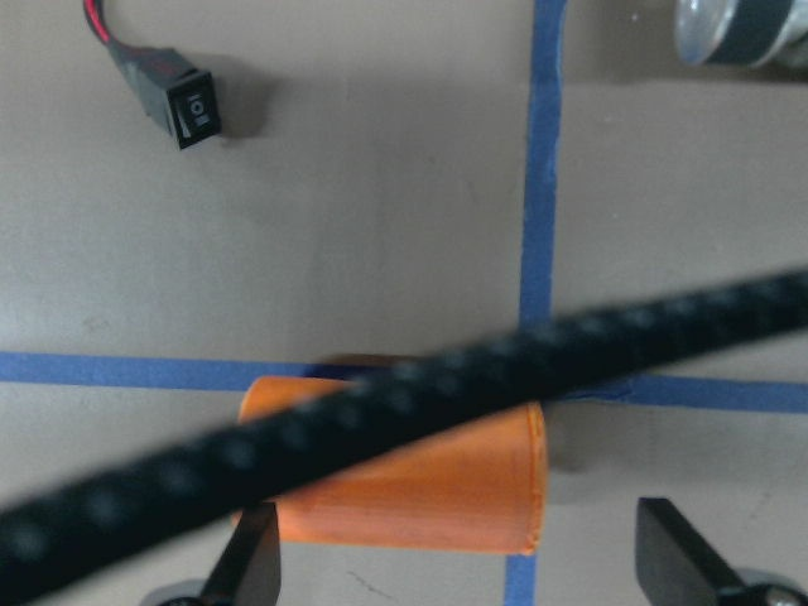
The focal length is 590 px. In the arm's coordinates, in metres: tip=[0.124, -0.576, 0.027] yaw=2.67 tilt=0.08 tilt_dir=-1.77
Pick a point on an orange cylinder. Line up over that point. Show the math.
Orange cylinder: at (417, 486)
Going straight down, the gripper lands at: (452, 515)
Error right in the picture ~ -0.009 m
Error up in the picture ~ 0.010 m
Picture right, in the arm's axes = (cos(yaw), sin(yaw)) = (cos(2.67), sin(2.67)) = (-0.891, 0.454)
Picture up, in the arm's axes = (-sin(yaw), cos(yaw)) = (-0.454, -0.891)
Move = error right * picture right + error up * picture up = -0.009 * (-0.891, 0.454) + 0.010 * (-0.454, -0.891) = (0.003, -0.013) m
Goal = tip + move = (0.124, -0.576) + (0.003, -0.013) = (0.127, -0.589) m
Distance to move = sqrt(0.003**2 + (-0.013)**2) = 0.013 m
Lined up before moving (within 0.02 m)? 0.013 < 0.02, so yes
